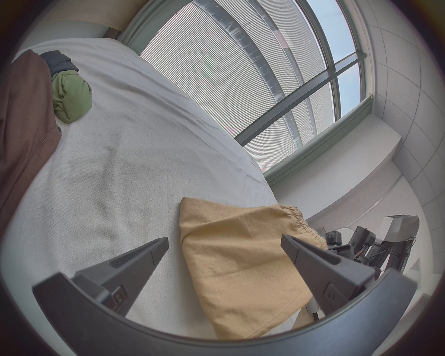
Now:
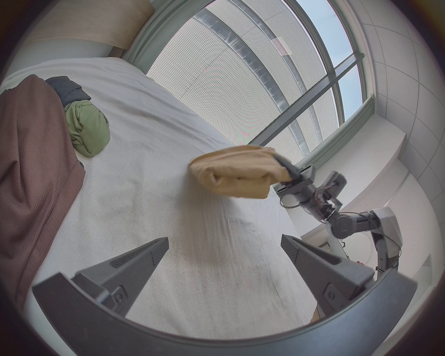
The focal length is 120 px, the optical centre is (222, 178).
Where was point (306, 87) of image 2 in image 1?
[304, 80]
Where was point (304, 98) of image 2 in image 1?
[301, 90]
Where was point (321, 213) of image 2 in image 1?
moved
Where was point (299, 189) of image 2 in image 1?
moved
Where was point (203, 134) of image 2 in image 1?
[194, 116]
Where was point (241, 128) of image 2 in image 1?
[234, 116]
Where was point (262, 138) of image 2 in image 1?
[255, 127]
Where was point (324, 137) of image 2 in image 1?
[319, 131]
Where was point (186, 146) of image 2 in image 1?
[172, 123]
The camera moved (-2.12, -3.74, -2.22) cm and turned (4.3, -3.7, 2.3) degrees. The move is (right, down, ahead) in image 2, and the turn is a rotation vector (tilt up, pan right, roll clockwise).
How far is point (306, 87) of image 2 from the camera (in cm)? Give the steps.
In image 1: (304, 80)
Lens distortion: too large to triangulate
Depth ≈ 104.5 cm
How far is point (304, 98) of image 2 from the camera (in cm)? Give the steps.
In image 1: (301, 90)
Lens distortion: too large to triangulate
Depth ≈ 108.8 cm
